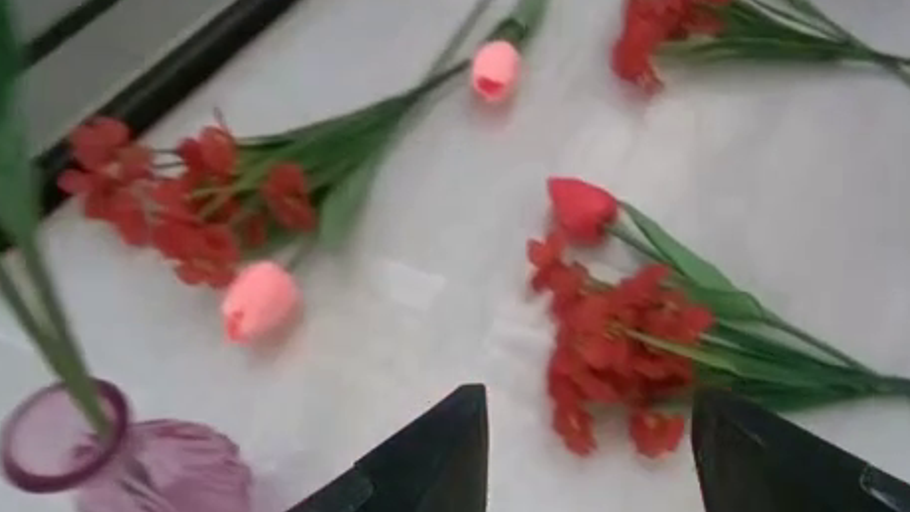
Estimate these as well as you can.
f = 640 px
If a cover slid in from the right edge of the image, would the red tulip at (585,203) be hidden before or after the purple vase at (157,477)?
[A] before [B] after
A
From the camera's view, which way should the gripper move to get away from the purple vase at (157,477): right or left?
[A] left [B] right
B
If the purple vase at (157,477) were perfectly sharp in this shot, would any blur on the red tulip at (585,203) come from it being behind the focus or in front of the focus?
[A] behind the focus [B] in front of the focus
A
